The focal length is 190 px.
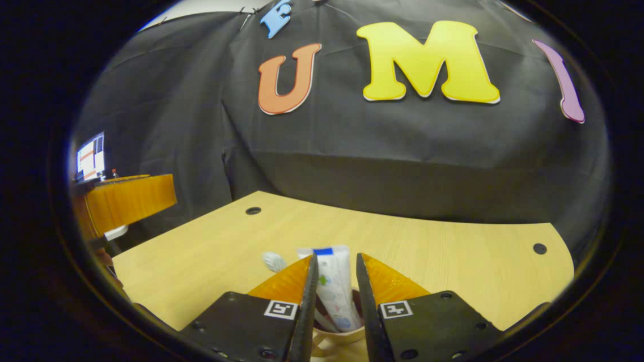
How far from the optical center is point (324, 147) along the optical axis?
530mm

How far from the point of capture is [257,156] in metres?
0.692

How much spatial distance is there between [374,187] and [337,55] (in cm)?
48.2

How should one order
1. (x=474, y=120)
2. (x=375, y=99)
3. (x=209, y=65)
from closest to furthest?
(x=474, y=120) → (x=375, y=99) → (x=209, y=65)

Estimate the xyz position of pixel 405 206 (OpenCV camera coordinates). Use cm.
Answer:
(22.2, 8.0, 44.9)

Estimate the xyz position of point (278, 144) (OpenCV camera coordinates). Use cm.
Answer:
(-15.8, -14.7, 62.2)

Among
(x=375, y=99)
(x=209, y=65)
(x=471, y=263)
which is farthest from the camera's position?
(x=209, y=65)

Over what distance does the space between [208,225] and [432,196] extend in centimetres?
61.7

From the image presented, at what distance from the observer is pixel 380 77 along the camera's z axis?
39.7 cm

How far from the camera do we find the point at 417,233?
35.6 cm

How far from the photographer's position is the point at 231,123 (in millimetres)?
737

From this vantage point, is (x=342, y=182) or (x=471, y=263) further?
(x=342, y=182)

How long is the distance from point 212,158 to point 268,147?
35.4 cm

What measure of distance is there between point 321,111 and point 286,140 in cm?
16.7

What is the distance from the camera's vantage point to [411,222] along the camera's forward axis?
1.327ft

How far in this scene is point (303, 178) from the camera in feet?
1.969

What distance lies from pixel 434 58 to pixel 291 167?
58.5 centimetres

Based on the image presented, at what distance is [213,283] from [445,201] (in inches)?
22.07

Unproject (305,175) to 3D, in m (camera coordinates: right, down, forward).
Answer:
(-0.053, -0.019, 0.590)

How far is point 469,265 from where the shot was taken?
21.6 cm

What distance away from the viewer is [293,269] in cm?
11.3

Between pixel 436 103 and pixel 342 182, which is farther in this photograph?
pixel 342 182

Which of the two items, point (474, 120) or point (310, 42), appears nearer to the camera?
point (474, 120)
